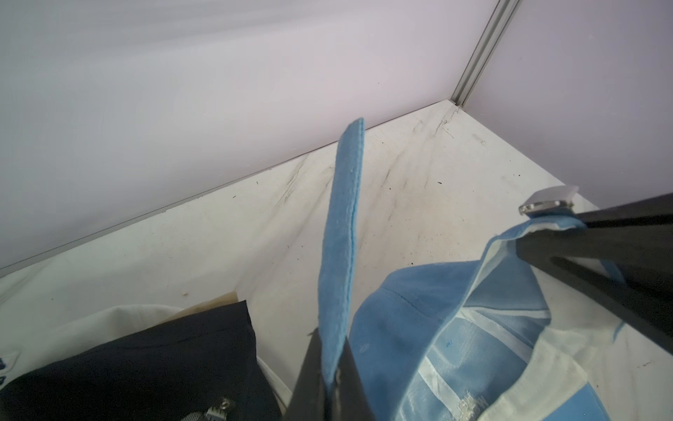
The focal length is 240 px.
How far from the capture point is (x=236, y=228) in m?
0.351

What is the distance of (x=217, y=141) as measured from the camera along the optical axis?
0.355 metres

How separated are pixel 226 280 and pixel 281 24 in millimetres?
314

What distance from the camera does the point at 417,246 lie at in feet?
1.183

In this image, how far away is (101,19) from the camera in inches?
8.41

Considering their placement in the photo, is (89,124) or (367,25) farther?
(367,25)

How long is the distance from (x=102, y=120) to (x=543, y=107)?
2.534 feet

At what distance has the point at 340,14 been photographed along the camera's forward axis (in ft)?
1.081

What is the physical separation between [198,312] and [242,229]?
0.501 ft

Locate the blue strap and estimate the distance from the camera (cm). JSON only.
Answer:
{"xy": [342, 218], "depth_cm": 8.4}

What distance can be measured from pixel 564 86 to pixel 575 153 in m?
0.132

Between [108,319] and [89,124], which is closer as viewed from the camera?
[108,319]

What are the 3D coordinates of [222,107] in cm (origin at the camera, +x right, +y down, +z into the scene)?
(-15.0, -12.9, 32.6)

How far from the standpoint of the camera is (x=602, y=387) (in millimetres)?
278

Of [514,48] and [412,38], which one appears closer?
[412,38]

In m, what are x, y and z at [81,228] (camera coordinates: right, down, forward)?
(-0.351, 0.027, 0.331)

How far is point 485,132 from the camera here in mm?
544

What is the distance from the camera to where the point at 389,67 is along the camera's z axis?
1.468 ft
